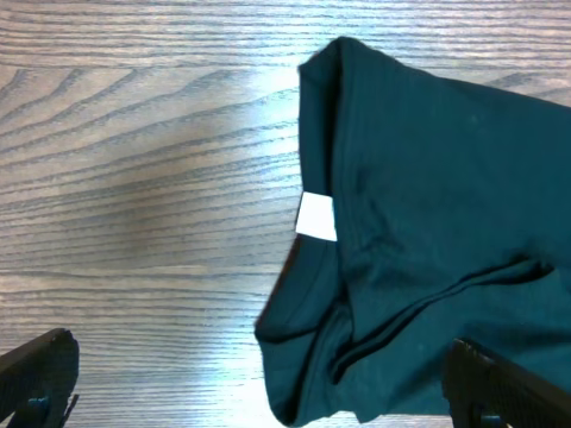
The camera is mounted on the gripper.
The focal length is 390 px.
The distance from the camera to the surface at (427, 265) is 25.3 centimeters.
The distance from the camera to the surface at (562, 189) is 25.4 centimeters.
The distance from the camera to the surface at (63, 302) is 23.7 centimeters.
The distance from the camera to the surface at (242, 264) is 24.7 centimeters.
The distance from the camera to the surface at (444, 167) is 24.3 centimeters.
